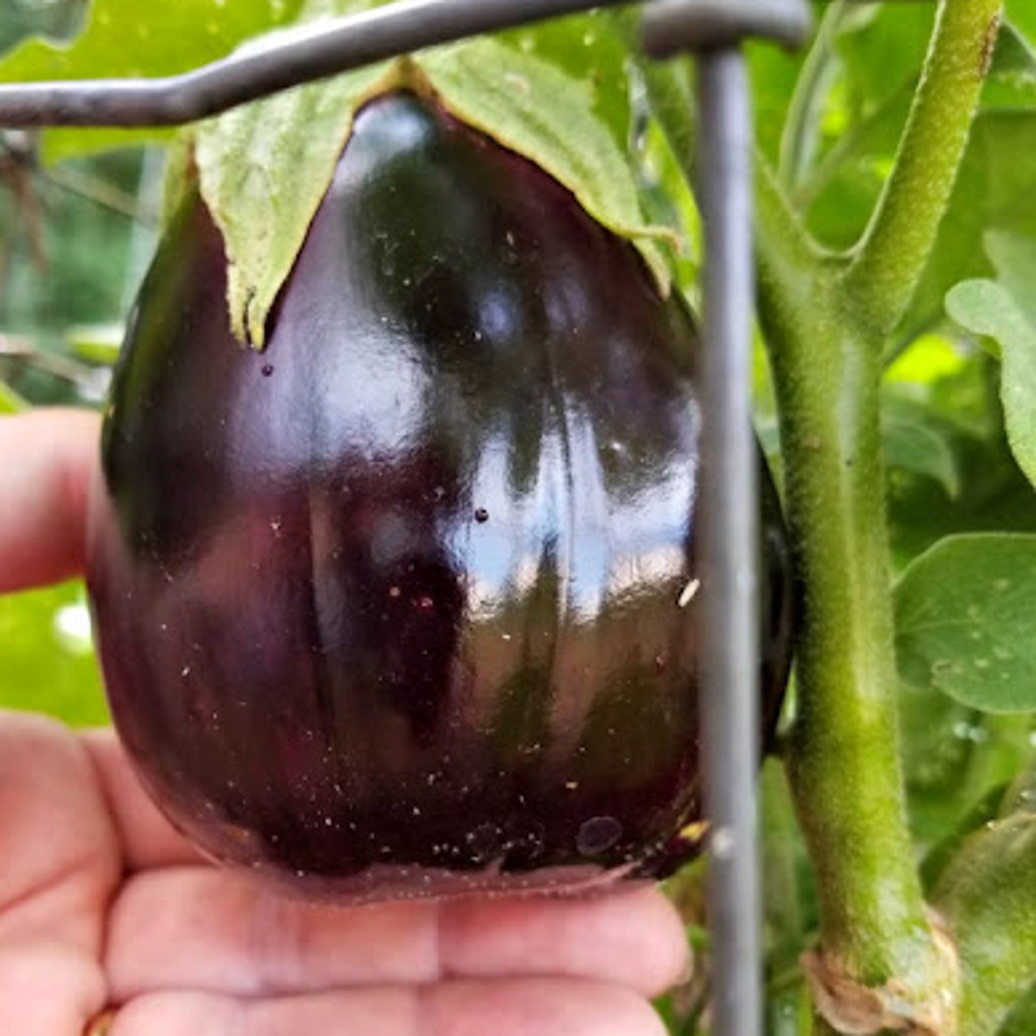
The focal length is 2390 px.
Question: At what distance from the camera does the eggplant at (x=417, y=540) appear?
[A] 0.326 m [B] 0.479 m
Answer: A

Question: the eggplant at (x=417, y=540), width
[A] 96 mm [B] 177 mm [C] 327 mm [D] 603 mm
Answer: A

